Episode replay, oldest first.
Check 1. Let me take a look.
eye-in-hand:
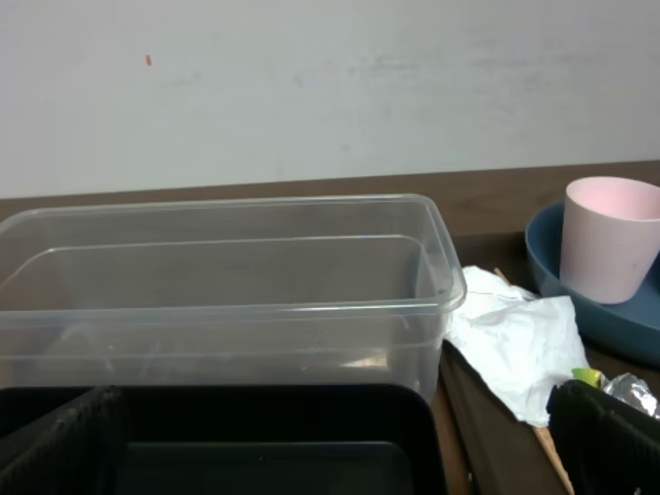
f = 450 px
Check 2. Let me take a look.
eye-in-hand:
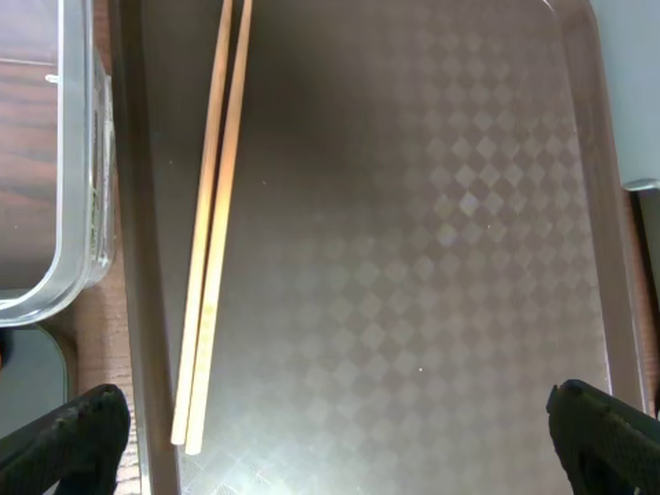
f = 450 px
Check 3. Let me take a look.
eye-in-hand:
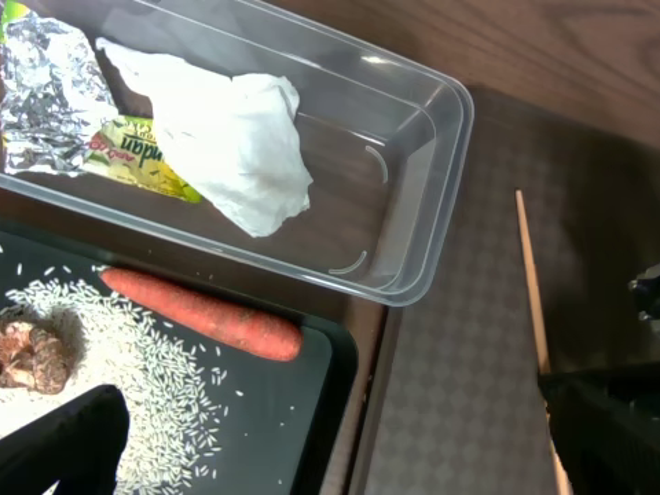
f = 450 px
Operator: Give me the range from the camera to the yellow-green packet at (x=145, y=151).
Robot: Approximately 30.1 cm.
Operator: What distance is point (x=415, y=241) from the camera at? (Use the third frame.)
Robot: Approximately 25.1 cm.
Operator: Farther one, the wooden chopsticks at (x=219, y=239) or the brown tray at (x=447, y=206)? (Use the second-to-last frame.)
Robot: The brown tray.
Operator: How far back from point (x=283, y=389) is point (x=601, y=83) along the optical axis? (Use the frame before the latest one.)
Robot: Approximately 6.2 cm.
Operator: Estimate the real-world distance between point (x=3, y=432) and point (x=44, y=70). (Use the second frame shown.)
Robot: Approximately 17.3 cm.
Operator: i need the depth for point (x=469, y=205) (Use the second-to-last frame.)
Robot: Approximately 27.4 cm.
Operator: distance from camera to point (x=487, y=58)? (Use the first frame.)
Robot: Approximately 53.7 cm.
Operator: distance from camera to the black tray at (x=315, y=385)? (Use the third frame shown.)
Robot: Approximately 31.2 cm.
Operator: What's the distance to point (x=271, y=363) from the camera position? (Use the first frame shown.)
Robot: Approximately 25.6 cm.
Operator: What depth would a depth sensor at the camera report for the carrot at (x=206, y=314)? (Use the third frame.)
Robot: Approximately 28.5 cm.
